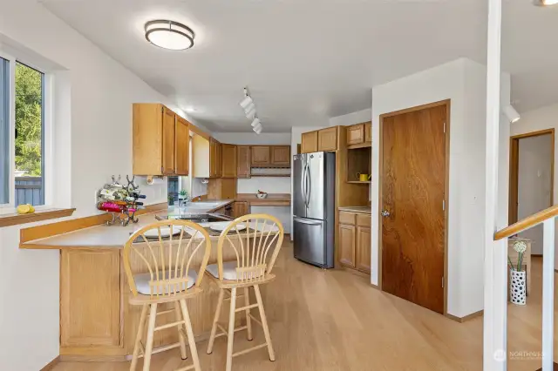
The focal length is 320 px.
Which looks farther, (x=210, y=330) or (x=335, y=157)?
(x=335, y=157)

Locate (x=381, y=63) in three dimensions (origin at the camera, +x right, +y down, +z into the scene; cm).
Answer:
(98, -118, 303)

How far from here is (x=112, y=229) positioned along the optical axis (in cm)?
261

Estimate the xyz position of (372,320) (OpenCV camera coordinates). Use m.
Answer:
(0.86, 1.25, 2.90)

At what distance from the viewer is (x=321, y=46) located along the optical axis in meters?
2.65

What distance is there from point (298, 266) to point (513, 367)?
298cm

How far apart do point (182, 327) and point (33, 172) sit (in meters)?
1.56

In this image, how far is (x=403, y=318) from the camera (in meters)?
2.96

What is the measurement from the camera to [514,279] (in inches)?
132

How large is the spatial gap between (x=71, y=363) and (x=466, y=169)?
359 cm

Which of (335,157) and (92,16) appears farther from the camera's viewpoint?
(335,157)

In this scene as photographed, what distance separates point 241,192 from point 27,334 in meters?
5.42

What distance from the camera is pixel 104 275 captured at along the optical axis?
221cm

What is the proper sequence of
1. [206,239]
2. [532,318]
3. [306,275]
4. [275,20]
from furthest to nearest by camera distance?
[306,275] > [532,318] > [275,20] > [206,239]

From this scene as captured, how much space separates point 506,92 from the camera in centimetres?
331

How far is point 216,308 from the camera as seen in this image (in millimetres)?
2469

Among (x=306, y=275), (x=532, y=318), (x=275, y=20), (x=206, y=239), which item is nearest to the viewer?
(x=206, y=239)

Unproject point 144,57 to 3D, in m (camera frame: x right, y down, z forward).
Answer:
(-1.24, -1.18, 2.89)

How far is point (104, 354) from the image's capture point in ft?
7.26

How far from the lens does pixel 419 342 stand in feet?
8.23

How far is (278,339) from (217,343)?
0.49 meters

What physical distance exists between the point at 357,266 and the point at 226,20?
3472 millimetres
